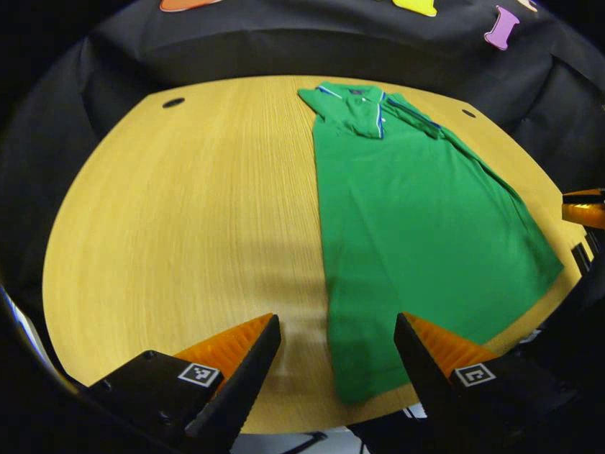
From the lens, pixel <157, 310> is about 15 cm away.
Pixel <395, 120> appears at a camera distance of 34 cm.
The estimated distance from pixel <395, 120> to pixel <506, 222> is 27 cm.
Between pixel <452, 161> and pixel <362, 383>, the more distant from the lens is pixel <452, 161>.
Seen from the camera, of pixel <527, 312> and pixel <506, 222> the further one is pixel <506, 222>.
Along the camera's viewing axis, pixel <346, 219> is 21 cm out.
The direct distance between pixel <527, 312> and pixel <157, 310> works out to 36 cm.
